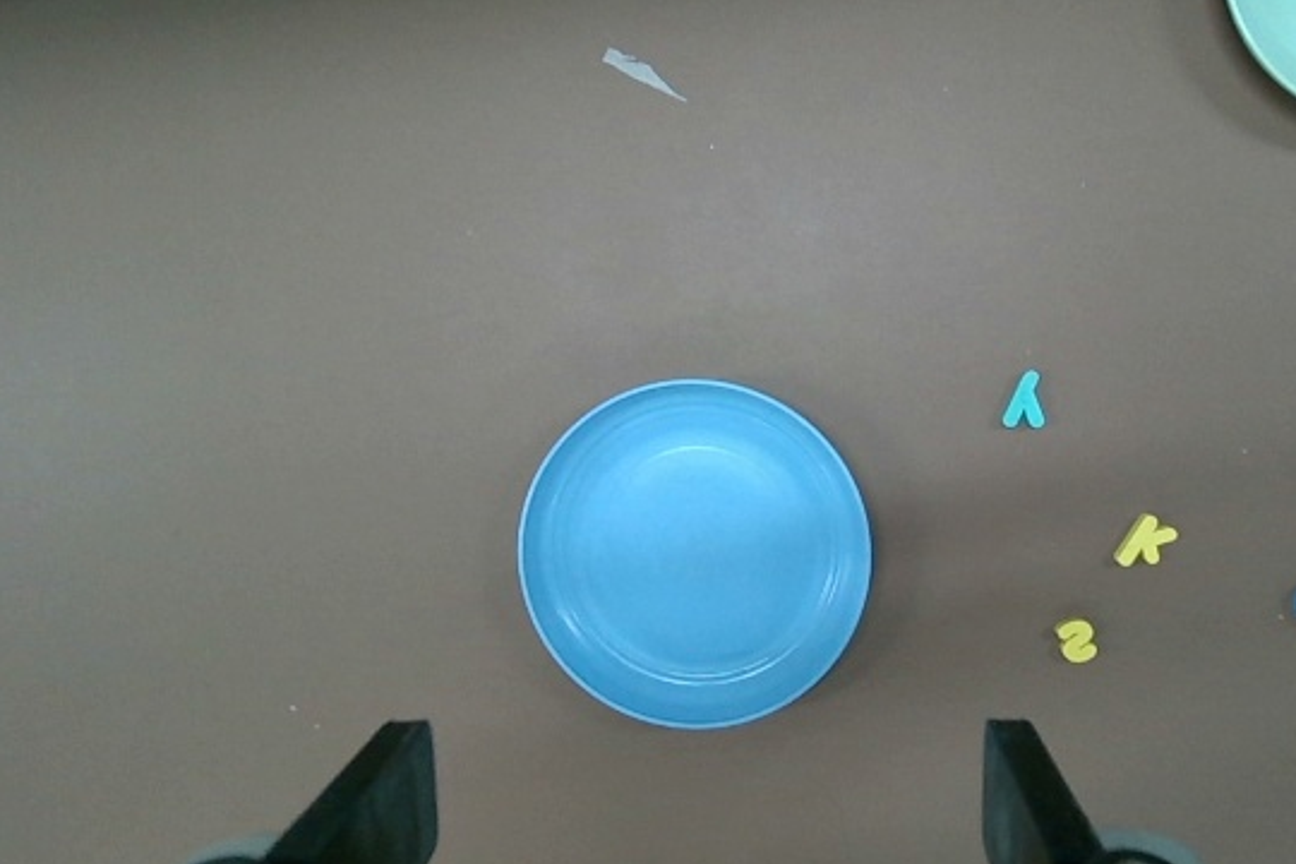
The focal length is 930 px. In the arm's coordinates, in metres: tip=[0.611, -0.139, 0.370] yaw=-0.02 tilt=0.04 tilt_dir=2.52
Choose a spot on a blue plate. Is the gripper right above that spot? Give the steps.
Blue plate: pixel (697, 529)
Where the gripper would land: (777, 457)
Error right in the image ≈ -0.048 m
Error up in the image ≈ -0.040 m
Image right, in the arm's axes = (cos(yaw), sin(yaw)) = (cos(-0.02), sin(-0.02)) = (1.000, -0.020)
Image up, in the arm's axes = (-sin(yaw), cos(yaw)) = (0.020, 1.000)
Move = error right × image right + error up × image up = -0.048 × (1.000, -0.020) + (-0.040) × (0.020, 1.000) = (-0.049, -0.039) m
Target = tip + move = (0.611, -0.139) + (-0.049, -0.039) = (0.562, -0.178) m
Length of the move = √((-0.049)² + (-0.039)²) = 0.063 m
Lined up (within 0.02 m)? 0.063 ≥ 0.02, so no
